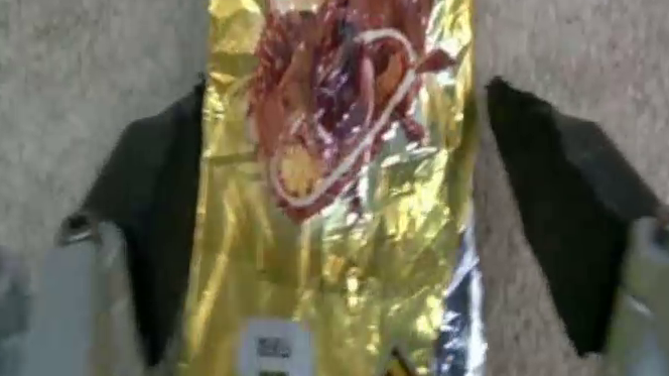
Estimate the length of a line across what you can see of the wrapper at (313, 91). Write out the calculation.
Physical size ≈ 6.5 cm
Edge pixels: (207, 91), (476, 91)
Size in pixels = 476 - 207 = 269 px
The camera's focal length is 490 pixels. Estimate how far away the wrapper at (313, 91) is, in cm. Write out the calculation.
Depth = focal length * physical size / size in pixels = 490 * 6.5 / 269 = 11.8 cm
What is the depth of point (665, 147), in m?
0.142
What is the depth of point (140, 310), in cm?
8.8
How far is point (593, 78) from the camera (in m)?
0.143
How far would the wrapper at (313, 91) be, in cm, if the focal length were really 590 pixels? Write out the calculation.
Depth = focal length * physical size / size in pixels = 590 * 6.5 / 269 = 14.3 cm
